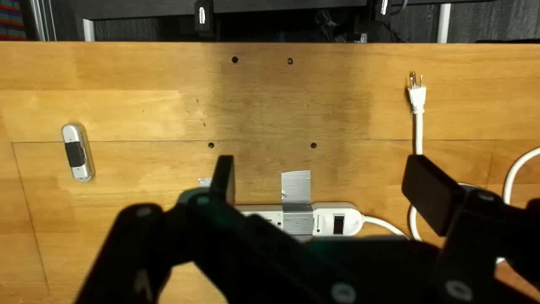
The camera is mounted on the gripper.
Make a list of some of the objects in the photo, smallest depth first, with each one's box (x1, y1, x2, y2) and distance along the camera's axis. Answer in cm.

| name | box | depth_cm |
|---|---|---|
| white power strip | [235, 202, 363, 236] | 48.5 |
| gray duct tape | [283, 204, 314, 235] | 48.7 |
| gray duct tape | [198, 178, 212, 187] | 49.7 |
| gray duct tape | [281, 170, 311, 204] | 50.0 |

